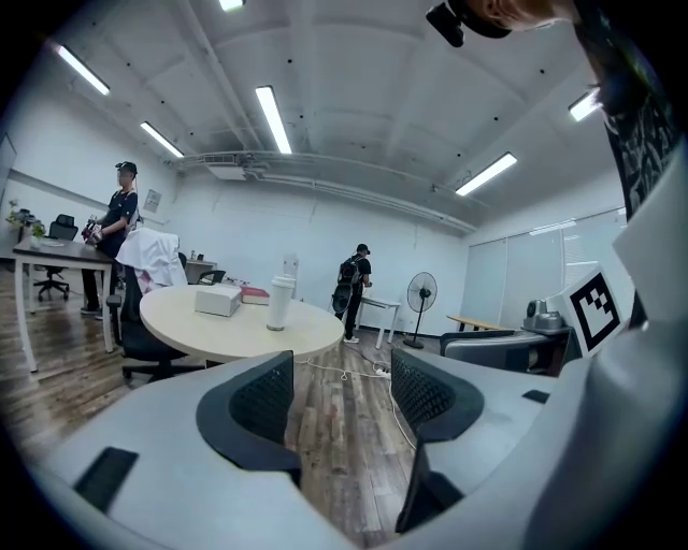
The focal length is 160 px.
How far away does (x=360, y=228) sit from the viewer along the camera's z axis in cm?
364.5

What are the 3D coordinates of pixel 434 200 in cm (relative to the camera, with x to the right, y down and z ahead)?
(226.2, -179.9, 350.6)

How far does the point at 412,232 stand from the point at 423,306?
1794mm

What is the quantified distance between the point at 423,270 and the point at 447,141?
2.820m

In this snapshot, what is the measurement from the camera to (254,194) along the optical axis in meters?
3.534

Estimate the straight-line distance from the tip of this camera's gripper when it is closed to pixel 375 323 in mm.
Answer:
3655

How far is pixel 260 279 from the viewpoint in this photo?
11.161 ft

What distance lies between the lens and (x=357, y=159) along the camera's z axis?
345.8 cm

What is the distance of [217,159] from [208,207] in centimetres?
134.7

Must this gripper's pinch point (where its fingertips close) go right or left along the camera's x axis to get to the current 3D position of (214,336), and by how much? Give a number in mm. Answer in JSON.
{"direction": "left", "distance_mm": 385}

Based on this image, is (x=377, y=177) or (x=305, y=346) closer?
(x=305, y=346)

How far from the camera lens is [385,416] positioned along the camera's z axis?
104.6 centimetres

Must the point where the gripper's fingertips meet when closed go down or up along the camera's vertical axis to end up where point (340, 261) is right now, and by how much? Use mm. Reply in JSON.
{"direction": "up", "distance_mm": 308}

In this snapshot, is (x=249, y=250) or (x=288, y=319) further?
(x=249, y=250)

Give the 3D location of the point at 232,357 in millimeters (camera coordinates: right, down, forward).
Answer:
(-272, 209, 331)

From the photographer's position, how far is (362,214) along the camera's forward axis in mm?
3679

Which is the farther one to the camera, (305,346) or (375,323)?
(375,323)

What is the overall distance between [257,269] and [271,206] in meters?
1.516

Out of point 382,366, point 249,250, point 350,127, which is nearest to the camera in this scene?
point 382,366

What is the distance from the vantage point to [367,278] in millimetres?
2615

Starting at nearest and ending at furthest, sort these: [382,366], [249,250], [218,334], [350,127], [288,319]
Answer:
[218,334]
[288,319]
[382,366]
[350,127]
[249,250]

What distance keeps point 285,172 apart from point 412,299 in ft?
13.314

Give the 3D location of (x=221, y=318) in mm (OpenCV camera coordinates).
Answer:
(-465, 175, 531)

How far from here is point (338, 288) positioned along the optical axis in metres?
2.514

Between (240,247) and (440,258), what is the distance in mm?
4846

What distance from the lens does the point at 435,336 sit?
3540 millimetres

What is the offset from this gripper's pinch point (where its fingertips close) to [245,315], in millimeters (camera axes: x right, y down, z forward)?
(-434, 132, 530)
